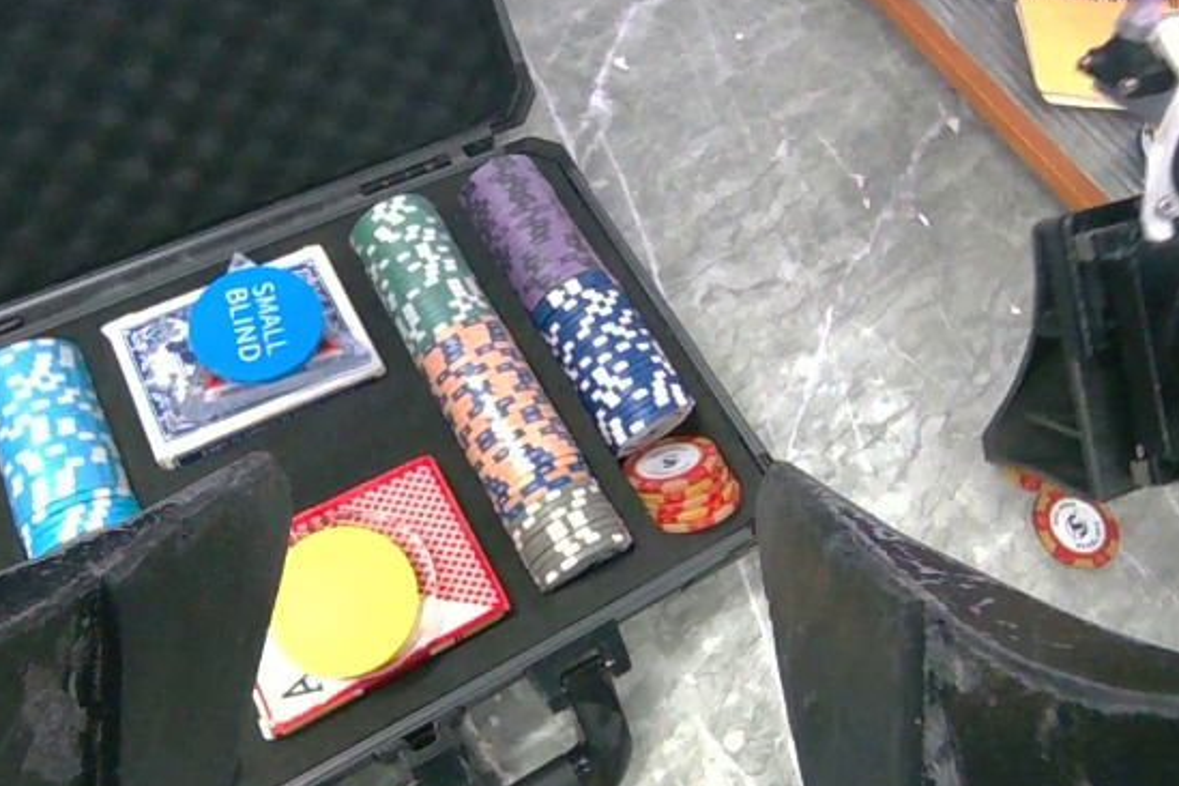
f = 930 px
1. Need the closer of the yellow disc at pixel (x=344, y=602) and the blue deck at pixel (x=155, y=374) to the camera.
the yellow disc
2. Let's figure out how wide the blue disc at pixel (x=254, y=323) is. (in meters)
0.050 m
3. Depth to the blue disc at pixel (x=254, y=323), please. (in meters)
0.350 m
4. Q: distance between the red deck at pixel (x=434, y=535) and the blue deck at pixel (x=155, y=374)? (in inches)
4.9 in
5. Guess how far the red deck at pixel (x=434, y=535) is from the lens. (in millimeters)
335 mm
